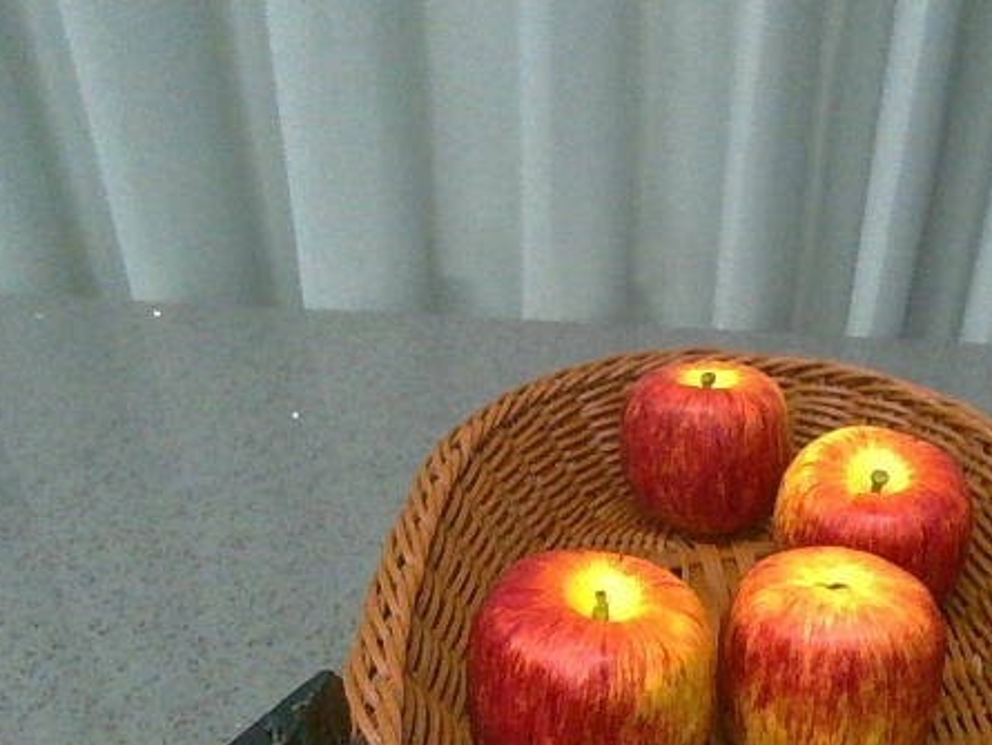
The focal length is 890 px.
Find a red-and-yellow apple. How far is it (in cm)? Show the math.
Pixel: (707, 420)
Edges: (705, 360), (705, 531)
Apparent span = 531 - 360 = 171 px
Physical span ≈ 7.1 cm
Depth = focal length * physical span / apparent span = 890 * 7.1 / 171 = 37.0 cm
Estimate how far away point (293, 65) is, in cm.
57.7
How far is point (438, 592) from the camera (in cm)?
27.8
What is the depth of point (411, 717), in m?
0.22
